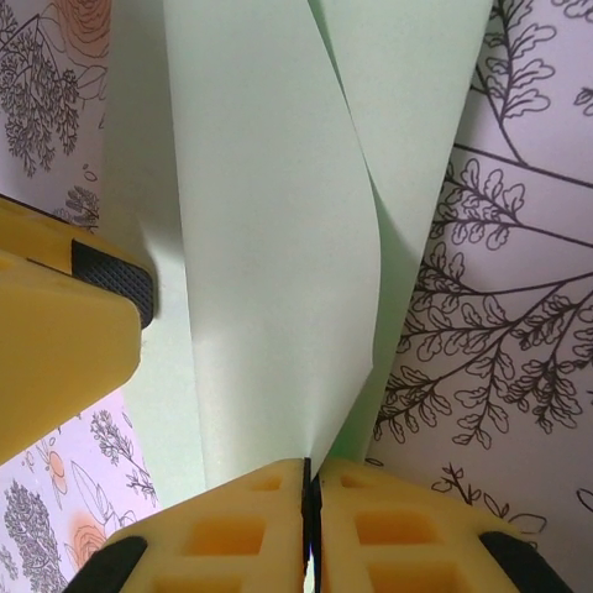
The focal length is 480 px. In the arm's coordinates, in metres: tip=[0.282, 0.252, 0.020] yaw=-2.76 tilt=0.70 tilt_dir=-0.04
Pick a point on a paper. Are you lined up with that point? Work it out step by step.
Paper: pixel (278, 209)
Where the gripper would land if lowered straight down: (336, 461)
Gap right in the picture ~ -0.009 m
Gap up in the picture ~ 0.051 m
Picture right, in the arm's axes = (cos(yaw), sin(yaw)) = (cos(-2.76), sin(-2.76)) = (-0.928, -0.372)
Picture up, in the arm's axes = (-sin(yaw), cos(yaw)) = (0.372, -0.928)
Move = gap right * picture right + gap up * picture up = -0.009 * (-0.928, -0.372) + 0.051 * (0.372, -0.928) = (0.027, -0.044) m
New position = tip + move = (0.282, 0.252) + (0.027, -0.044) = (0.309, 0.208) m
Length of the move = sqrt(0.027**2 + (-0.044)**2) = 0.052 m
Lined up (within 0.02 m)? 0.052 >= 0.02, so no
